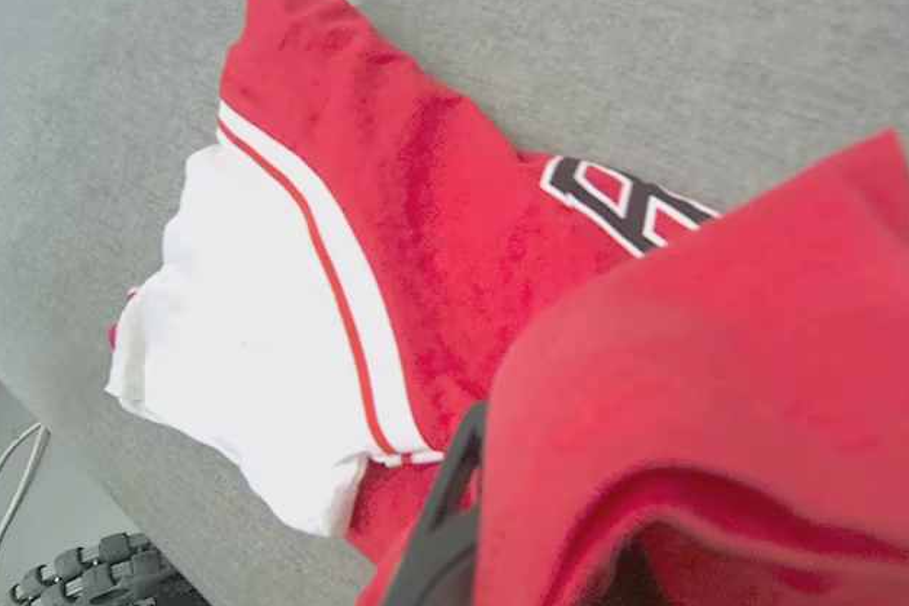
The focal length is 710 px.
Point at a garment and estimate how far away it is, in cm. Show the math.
Pixel: (378, 237)
Edges: (248, 479), (474, 106)
Apparent span = √((474 − 248)² + (479 − 106)²) = 436 px
Actual span ≈ 15.0 cm
Distance from the camera = focal length × actual span ÷ apparent span = 710 × 15.0 ÷ 436 = 24.4 cm
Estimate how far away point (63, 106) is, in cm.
36.6
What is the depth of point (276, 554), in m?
0.25
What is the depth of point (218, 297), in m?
0.27
